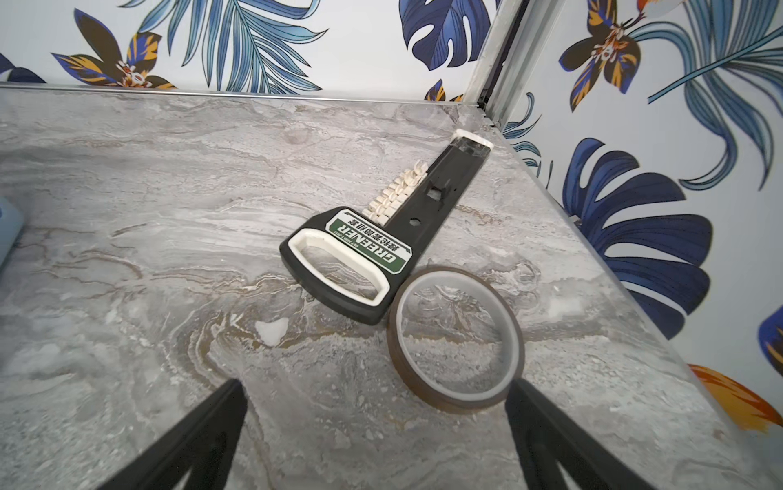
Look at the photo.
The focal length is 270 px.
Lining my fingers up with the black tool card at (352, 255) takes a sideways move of 0.024 m left.
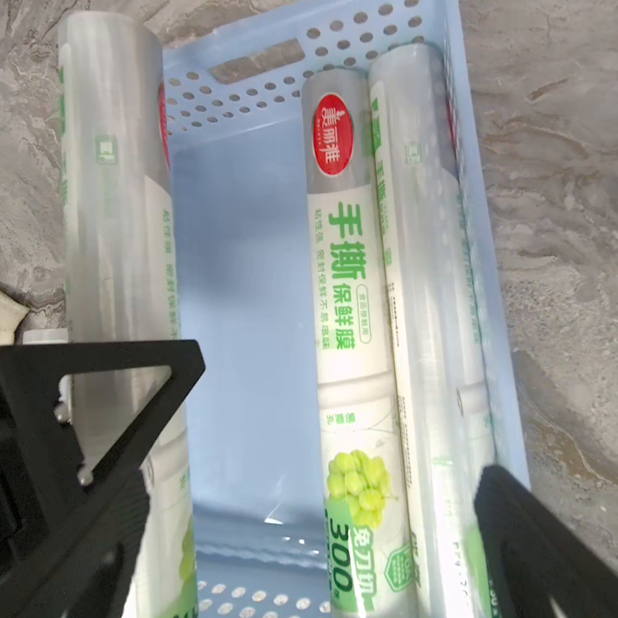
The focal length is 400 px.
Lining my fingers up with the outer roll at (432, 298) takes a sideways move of 0.061 m right.
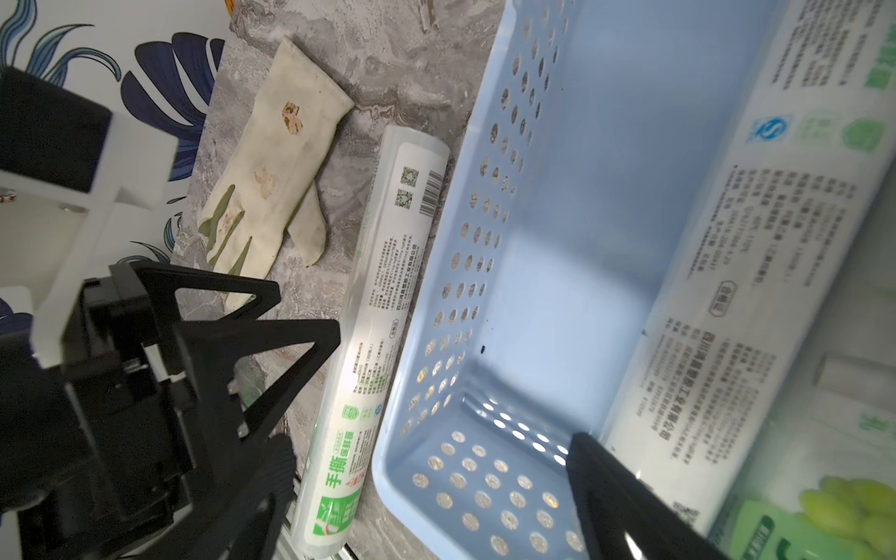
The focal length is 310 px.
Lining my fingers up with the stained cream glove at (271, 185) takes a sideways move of 0.172 m left.
